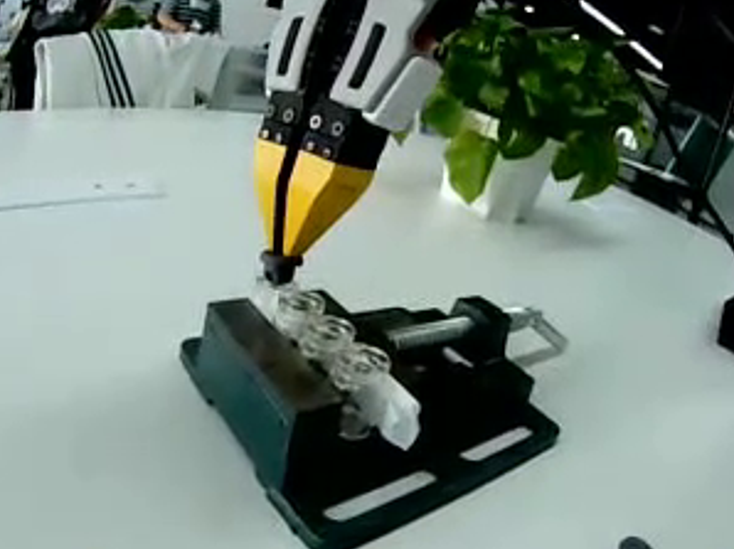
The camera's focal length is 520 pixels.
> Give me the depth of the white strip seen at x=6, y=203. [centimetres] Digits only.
40.0
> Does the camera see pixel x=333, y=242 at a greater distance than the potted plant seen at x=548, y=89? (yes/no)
No
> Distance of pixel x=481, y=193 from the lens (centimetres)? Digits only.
66.3
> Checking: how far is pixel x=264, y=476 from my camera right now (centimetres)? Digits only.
18.8
